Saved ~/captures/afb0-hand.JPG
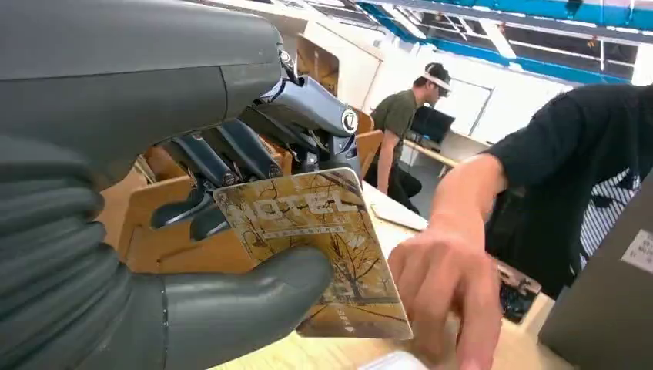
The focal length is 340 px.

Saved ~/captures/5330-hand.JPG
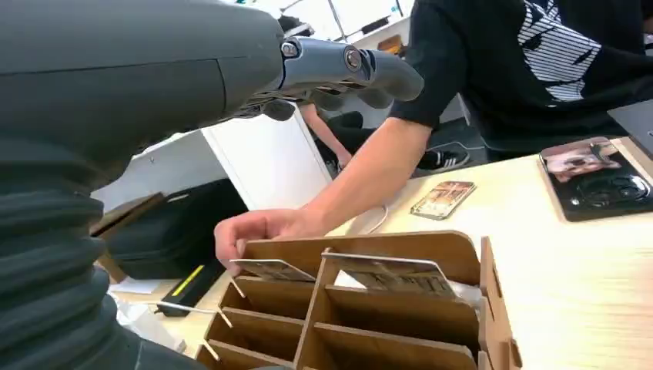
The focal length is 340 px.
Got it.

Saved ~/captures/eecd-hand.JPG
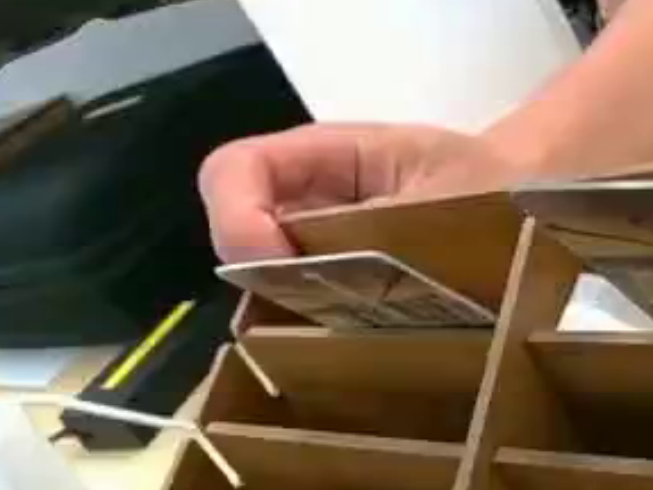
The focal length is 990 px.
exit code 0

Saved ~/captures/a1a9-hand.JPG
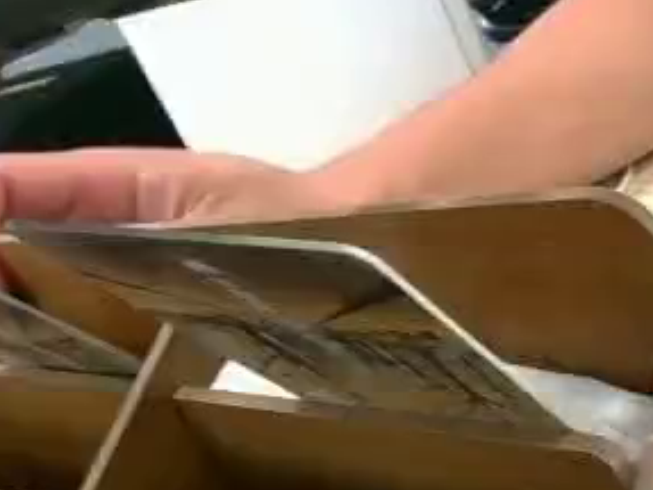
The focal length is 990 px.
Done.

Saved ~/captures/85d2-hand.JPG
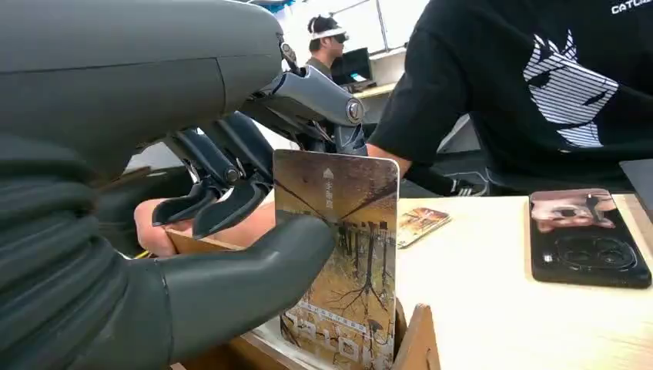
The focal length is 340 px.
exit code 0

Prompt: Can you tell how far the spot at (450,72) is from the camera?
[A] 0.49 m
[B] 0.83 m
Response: [A]

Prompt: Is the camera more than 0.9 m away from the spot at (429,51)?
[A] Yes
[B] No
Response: [B]

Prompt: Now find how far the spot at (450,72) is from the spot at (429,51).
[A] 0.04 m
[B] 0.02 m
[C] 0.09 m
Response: [A]

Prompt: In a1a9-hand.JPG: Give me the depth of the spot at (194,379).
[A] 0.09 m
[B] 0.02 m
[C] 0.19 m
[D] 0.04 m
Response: [C]

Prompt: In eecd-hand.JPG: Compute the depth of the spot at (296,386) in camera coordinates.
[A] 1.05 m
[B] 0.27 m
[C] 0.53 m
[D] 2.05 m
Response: [B]

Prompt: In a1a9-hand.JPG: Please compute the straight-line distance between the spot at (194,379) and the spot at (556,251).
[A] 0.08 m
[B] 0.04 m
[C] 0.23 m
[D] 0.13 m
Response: [A]

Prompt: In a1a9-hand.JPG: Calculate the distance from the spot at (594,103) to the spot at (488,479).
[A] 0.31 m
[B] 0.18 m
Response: [A]

